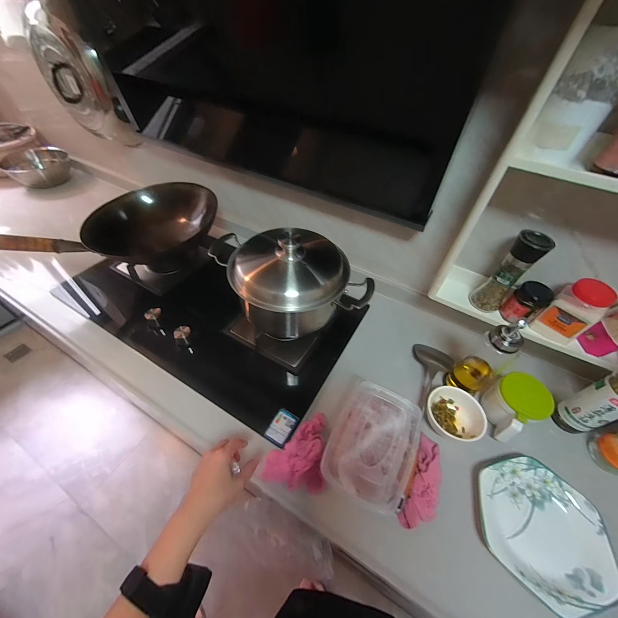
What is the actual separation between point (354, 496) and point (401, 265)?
22.39 inches

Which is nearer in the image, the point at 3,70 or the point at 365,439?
the point at 365,439

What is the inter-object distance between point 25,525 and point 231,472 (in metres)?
1.40

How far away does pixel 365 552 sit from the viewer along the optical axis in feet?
1.51

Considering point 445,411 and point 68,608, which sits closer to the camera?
point 445,411

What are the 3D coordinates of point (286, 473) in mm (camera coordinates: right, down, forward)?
(-41, 299, 499)

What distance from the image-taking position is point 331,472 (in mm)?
485

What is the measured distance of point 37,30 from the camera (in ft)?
2.60

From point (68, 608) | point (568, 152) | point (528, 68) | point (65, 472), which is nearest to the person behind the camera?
point (568, 152)

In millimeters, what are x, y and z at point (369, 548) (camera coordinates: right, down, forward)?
(105, 413, 474)

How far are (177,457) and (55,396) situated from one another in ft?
2.62

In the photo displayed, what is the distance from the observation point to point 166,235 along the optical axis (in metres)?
0.86

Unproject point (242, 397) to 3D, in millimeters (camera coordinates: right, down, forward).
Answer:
(-292, 392, 1209)

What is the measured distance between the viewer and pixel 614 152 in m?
0.39

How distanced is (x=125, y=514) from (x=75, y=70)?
63.37 inches

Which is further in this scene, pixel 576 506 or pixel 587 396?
pixel 587 396

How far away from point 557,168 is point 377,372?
57.2 cm

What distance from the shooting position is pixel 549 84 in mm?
358

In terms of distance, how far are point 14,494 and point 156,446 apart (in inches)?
22.05

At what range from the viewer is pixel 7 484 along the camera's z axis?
1.21 meters

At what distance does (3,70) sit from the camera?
132.0cm

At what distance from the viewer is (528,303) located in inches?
22.99

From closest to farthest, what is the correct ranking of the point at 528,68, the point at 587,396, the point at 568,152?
the point at 568,152, the point at 528,68, the point at 587,396
